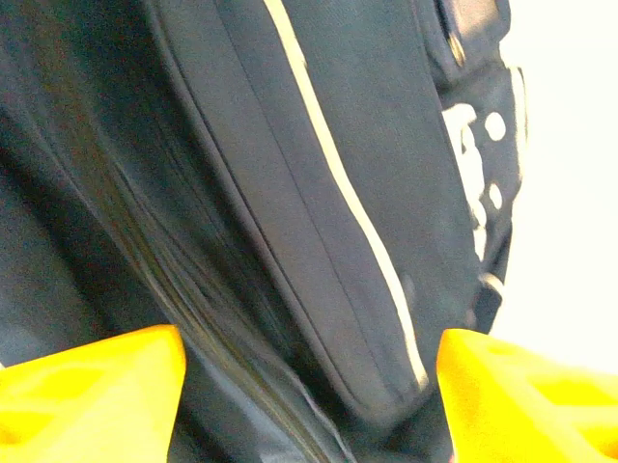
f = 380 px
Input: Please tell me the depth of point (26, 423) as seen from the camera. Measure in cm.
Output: 6.0 cm
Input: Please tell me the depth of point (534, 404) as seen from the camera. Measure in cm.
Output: 6.0 cm
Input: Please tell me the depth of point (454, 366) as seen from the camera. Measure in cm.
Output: 8.6 cm
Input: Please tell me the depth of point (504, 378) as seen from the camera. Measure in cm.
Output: 6.7 cm
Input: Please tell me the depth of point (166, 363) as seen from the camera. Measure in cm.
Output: 8.5 cm
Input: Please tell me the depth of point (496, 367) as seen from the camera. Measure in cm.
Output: 7.1 cm
